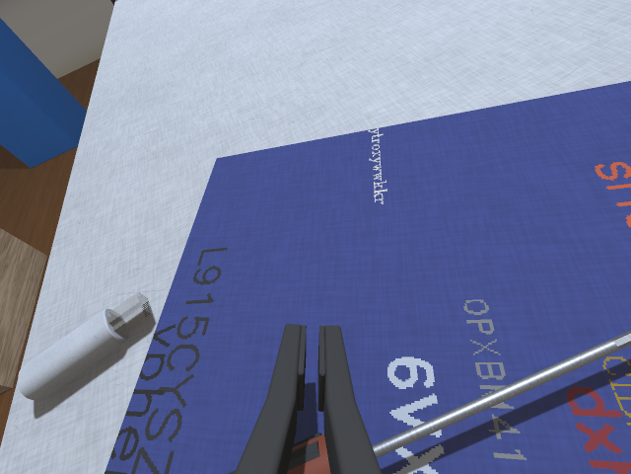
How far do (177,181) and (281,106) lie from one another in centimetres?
8.7

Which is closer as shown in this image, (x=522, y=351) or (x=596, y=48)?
(x=522, y=351)

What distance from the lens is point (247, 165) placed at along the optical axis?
19.8 cm

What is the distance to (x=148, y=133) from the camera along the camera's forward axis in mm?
259

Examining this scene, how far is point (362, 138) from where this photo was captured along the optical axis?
0.601 feet

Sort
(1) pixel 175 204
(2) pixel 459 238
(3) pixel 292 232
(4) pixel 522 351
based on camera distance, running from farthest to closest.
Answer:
(1) pixel 175 204 → (3) pixel 292 232 → (2) pixel 459 238 → (4) pixel 522 351

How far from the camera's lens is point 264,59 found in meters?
0.279

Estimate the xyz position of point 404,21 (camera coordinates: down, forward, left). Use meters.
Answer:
(-0.164, 0.250, -0.067)

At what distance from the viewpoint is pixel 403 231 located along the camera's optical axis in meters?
0.141

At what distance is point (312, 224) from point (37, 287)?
2051mm

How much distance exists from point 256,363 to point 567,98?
187 millimetres

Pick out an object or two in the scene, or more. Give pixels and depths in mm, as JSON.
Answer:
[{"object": "screwdriver", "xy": [315, 446], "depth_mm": 88}, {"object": "plug", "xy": [82, 348], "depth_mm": 135}]

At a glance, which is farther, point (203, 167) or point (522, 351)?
point (203, 167)

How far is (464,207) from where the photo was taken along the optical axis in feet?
0.458

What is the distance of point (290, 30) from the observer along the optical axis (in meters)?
0.300

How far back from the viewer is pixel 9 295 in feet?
4.815

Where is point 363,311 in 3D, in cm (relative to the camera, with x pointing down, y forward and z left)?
(2.8, 12.5, -1.8)

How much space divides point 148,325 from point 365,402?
0.104m
